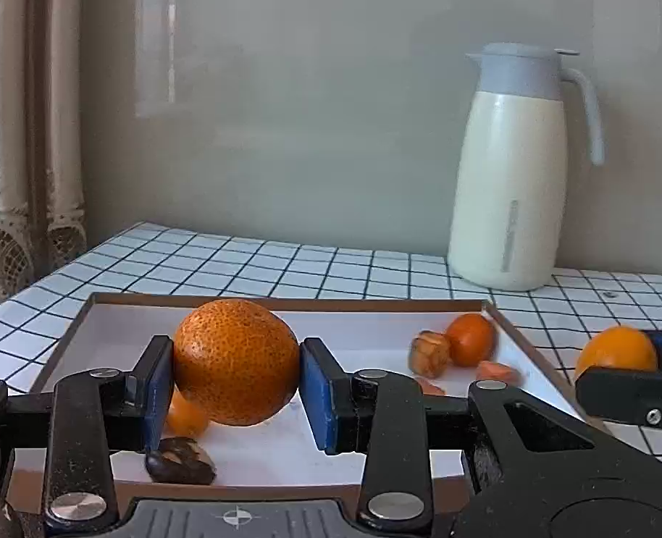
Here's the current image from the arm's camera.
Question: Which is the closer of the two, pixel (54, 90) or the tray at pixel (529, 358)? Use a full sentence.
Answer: In this photo, of pixel (54, 90) and the tray at pixel (529, 358), the one closer to the camera is the tray at pixel (529, 358).

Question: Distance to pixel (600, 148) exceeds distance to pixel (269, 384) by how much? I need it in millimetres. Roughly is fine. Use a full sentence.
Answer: From the camera, pixel (600, 148) is more distant than pixel (269, 384) by 427mm.

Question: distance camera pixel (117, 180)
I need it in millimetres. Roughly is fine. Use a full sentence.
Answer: The distance between the lens and pixel (117, 180) is 760mm.

